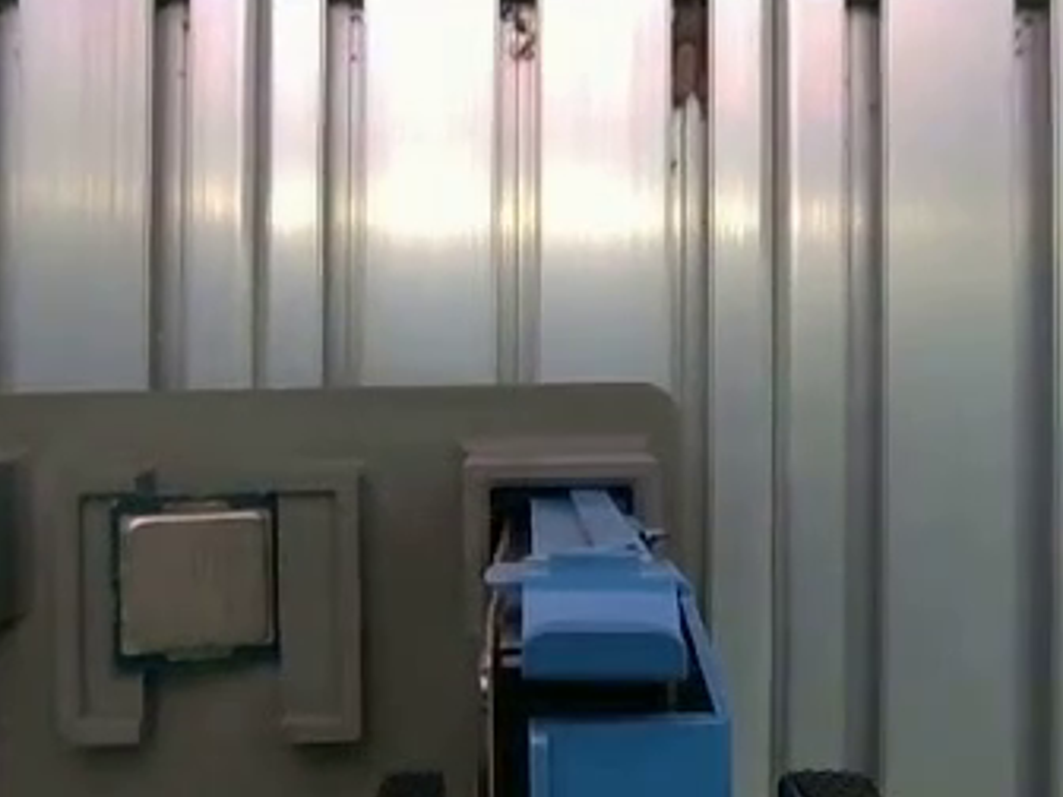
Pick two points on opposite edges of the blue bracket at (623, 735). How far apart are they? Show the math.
True size ≈ 2.1 cm
Edge pixels: (528, 745), (730, 724)
Size in pixels = sqrt((730 - 528)^2 + (745 - 724)^2) = 203 px
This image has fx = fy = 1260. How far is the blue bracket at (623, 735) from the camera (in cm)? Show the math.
Distance = focal length * true size / size in pixels = 1260 * 2.1 / 203 = 13.0 cm
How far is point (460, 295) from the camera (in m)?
0.289
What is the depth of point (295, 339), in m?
0.288
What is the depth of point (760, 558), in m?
0.288
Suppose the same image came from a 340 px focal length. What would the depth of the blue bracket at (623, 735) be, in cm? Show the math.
Distance = focal length * true size / size in pixels = 340 * 2.1 / 203 = 3.5 cm
